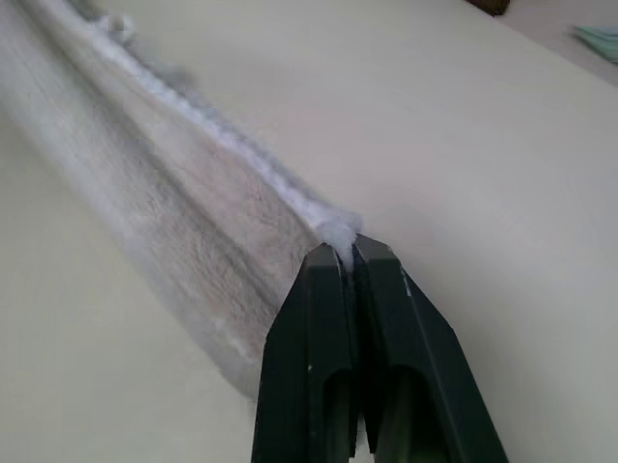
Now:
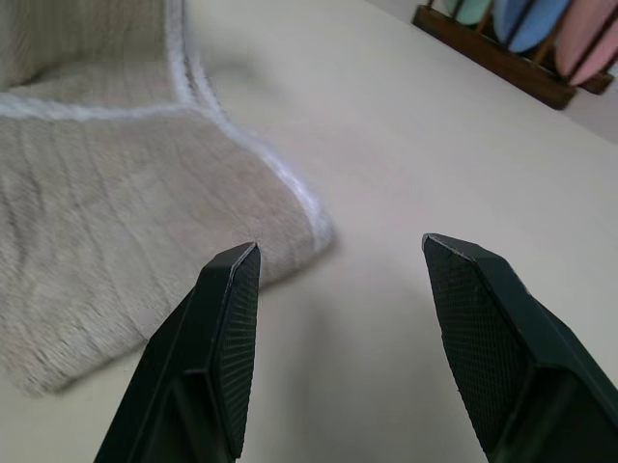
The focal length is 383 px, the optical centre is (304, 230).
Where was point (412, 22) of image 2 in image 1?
out of view
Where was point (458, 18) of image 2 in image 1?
out of view
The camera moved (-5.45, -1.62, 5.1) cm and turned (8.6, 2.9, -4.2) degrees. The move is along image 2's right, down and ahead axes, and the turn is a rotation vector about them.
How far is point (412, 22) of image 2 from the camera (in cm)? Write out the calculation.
In image 1: out of view, so can't triangulate
Depth by eye ≈ 48.0 cm
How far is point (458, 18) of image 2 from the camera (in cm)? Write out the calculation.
In image 1: out of view, so can't triangulate
Depth by eye ≈ 43.5 cm
